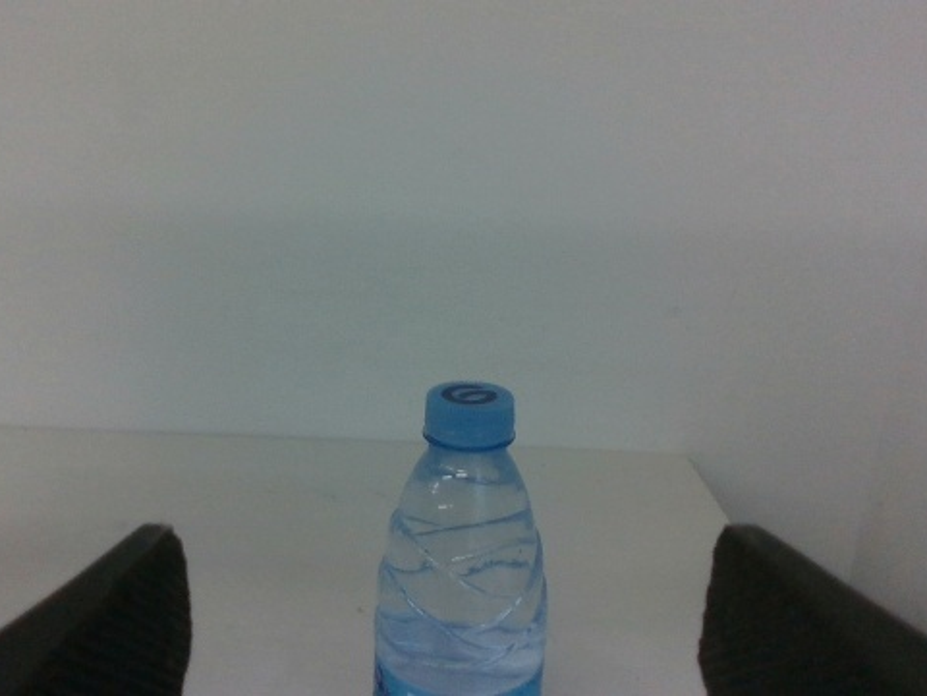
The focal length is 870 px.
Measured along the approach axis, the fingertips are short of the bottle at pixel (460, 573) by 15.4 centimeters.
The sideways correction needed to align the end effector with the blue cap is 1.6 centimeters right.
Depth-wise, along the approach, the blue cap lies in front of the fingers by 17.4 centimeters.
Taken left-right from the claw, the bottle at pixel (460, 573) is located 1.3 centimeters right.
